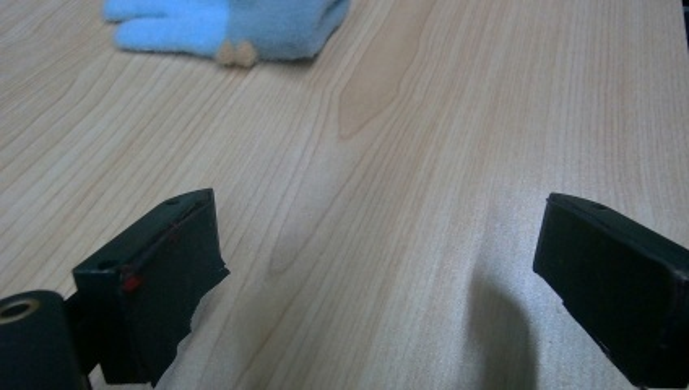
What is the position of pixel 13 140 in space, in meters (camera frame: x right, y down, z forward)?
(-0.135, -0.022, 0.143)

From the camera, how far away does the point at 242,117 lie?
0.479 feet

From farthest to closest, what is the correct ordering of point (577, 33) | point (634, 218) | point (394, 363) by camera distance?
point (577, 33) → point (634, 218) → point (394, 363)

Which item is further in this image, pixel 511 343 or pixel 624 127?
pixel 624 127

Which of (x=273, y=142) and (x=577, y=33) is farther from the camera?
(x=577, y=33)

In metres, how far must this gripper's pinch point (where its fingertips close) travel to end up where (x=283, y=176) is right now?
0.039

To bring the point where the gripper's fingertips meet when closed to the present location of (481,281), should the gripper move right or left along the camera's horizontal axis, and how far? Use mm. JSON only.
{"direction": "right", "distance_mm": 32}

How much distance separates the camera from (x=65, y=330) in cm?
5.4

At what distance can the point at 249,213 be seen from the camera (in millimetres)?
122

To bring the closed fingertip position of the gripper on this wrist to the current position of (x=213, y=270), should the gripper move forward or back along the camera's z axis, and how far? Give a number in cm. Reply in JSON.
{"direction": "back", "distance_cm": 2.5}

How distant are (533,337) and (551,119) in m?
0.088

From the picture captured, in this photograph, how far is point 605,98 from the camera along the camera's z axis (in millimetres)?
147

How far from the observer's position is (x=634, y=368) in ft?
0.207

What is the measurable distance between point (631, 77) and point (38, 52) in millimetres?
279

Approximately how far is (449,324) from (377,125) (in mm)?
78

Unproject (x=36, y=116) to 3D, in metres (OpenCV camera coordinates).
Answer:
(-0.132, -0.034, 0.150)

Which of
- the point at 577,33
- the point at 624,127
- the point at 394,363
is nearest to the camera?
the point at 394,363

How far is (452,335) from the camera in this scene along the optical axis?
9.9 centimetres

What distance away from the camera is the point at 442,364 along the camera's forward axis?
96 millimetres

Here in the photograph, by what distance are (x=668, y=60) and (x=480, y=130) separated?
0.100 metres

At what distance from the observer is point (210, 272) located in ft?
0.287

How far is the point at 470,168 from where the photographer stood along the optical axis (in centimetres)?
13.0

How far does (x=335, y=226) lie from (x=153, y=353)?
0.212 ft

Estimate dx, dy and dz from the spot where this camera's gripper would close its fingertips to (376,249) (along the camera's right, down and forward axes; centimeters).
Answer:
(0.1, 1.0, 0.0)

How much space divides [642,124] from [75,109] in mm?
235

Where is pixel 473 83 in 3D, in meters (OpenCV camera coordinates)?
(0.056, -0.049, 0.153)

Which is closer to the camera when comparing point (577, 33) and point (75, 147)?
point (75, 147)
